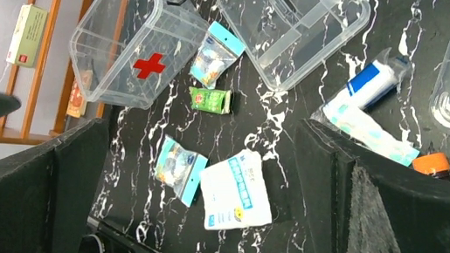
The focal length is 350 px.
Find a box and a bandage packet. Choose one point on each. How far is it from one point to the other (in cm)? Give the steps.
Box: at (29, 30), depth ≈ 61.5 cm
Bandage packet: at (221, 49), depth ≈ 53.5 cm
Difference in the image plane ≈ 34.9 cm
Depth difference = 61.5 − 53.5 = 8.0 cm
Straight-line distance = √(difference in the image plane² + depth difference²) = √(34.9² + 8.0²) = 35.8 cm
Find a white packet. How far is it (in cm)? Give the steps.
Pixel: (232, 184)
Opposite edges: (229, 158), (239, 228)
Apparent size = √((239 − 229)² + (228 − 158)²) = 71 px
True size ≈ 9.0 cm
Distance from the camera = focal length × true size / apparent size = 350 × 9.0 / 71 = 44.4 cm
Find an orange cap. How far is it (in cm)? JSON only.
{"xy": [432, 164], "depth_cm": 30.6}
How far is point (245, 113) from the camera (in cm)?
49.4
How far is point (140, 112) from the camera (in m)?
0.653
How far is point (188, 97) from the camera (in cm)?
57.7
